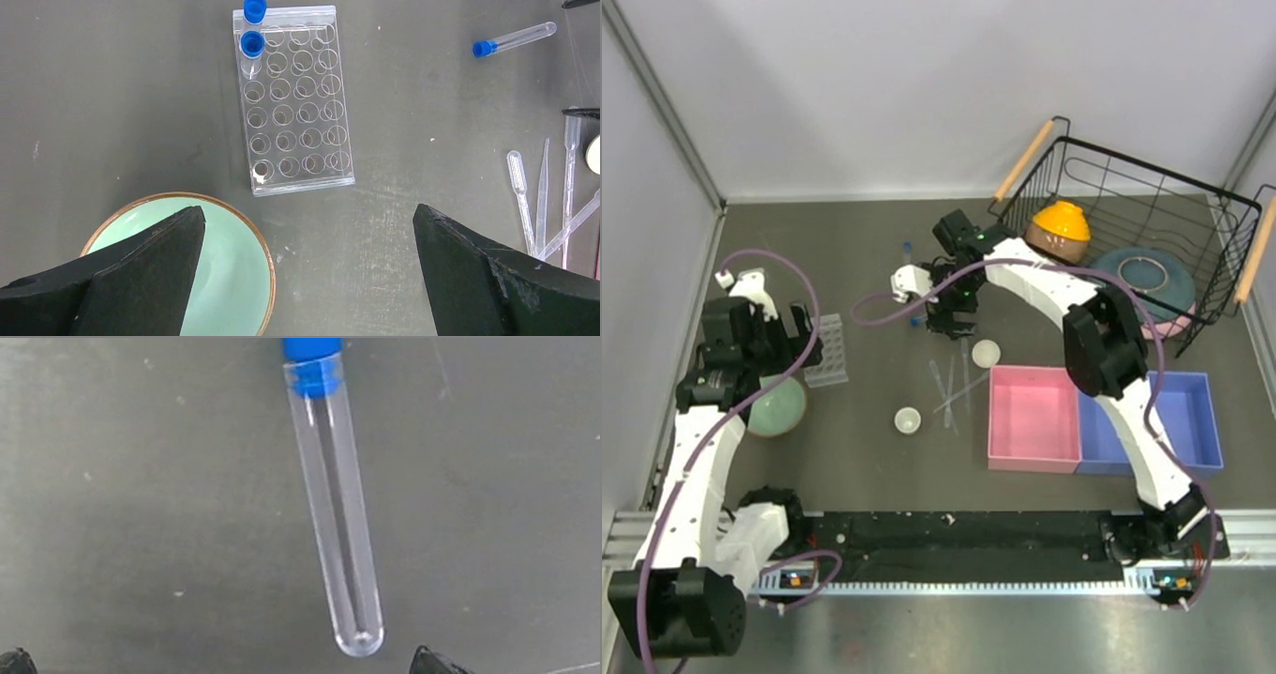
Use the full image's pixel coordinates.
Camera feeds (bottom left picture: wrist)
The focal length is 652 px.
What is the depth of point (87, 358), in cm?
14.5
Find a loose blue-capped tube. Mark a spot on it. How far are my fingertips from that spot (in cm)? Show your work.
Where the fingertips would meet: pixel (220, 668), depth: about 14.9 cm
Loose blue-capped tube: pixel (335, 525), depth: about 16.4 cm
Forward = object depth - fingertip depth = 16.4 - 14.9 = 1.5 cm
Right of the fingertips: about 2.9 cm
Down from the fingertips: about -3.4 cm
Total distance = sqrt(forward^2 + right^2 + down^2) = sqrt(1.5^2 + 2.9^2 + (-3.4)^2) = 4.7 cm
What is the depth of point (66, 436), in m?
0.150
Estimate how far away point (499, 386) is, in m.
0.156
